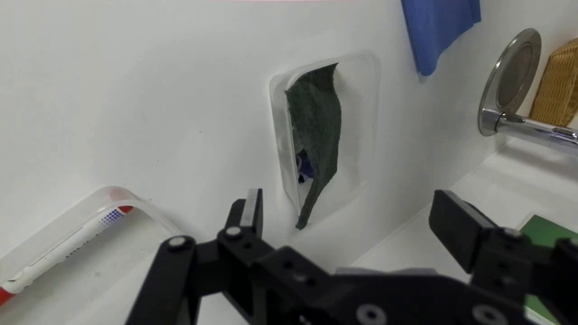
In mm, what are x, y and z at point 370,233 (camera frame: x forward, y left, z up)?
(520, -128, -111)

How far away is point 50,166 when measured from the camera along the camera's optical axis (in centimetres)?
23.6

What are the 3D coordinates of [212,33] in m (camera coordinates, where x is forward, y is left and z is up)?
(0.265, 0.062, 0.105)

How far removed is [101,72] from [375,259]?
464 millimetres

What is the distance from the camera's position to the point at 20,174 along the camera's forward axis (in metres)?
0.228

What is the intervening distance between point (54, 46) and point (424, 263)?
0.536 m

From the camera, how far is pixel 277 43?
302 millimetres

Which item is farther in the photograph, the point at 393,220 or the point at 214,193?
the point at 393,220

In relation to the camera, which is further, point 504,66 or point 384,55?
point 504,66

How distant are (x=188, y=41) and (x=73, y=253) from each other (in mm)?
193

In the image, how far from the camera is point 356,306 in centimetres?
7.5

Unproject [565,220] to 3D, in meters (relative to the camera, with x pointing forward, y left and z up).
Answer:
(0.563, -0.470, -0.098)

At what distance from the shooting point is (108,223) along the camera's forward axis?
0.254m

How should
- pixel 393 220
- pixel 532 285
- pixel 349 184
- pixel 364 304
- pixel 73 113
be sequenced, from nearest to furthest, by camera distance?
pixel 364 304 → pixel 532 285 → pixel 73 113 → pixel 349 184 → pixel 393 220

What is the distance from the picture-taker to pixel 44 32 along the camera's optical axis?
0.680ft

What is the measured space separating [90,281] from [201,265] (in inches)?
9.31

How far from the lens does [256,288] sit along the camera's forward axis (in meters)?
0.097

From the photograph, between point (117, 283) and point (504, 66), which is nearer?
point (117, 283)

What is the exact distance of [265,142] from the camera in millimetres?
336

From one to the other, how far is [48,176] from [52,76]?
0.071 meters

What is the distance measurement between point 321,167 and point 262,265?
0.243 metres

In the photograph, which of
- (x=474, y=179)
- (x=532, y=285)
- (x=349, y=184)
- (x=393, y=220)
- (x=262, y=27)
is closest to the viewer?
(x=532, y=285)

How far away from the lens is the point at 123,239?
0.285 m
